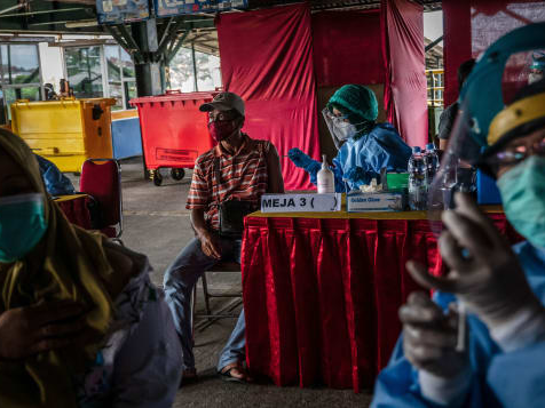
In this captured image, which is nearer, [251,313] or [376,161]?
[251,313]

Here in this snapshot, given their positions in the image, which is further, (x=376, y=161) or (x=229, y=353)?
(x=376, y=161)

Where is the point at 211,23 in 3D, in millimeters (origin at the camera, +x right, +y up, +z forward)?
(-1431, 4216, 13221)

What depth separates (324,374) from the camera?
9.35ft

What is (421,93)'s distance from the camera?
9135 millimetres

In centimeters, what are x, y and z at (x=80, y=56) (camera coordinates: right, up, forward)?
(-544, 419, 1591)

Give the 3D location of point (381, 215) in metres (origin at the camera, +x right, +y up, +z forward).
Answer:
(0.50, -0.05, 2.64)

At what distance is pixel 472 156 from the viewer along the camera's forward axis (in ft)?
3.56

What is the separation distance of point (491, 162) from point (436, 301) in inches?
11.0

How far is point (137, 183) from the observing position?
9.75m

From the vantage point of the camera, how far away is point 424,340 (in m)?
0.84

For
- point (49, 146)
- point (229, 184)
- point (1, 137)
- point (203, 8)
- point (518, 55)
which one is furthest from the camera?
point (49, 146)

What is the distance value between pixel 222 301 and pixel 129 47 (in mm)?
6565

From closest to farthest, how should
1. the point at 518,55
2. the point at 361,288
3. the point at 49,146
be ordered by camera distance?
the point at 518,55, the point at 361,288, the point at 49,146

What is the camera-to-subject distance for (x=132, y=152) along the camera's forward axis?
43.0ft

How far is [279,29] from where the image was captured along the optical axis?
789 centimetres

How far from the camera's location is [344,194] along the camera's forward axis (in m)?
3.28

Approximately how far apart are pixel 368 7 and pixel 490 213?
7.30 meters

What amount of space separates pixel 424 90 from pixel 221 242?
275 inches

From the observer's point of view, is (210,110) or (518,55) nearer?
(518,55)

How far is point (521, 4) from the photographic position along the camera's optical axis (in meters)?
6.89

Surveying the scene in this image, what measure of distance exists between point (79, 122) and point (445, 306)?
10.0 m

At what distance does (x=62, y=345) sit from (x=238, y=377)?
6.05 ft
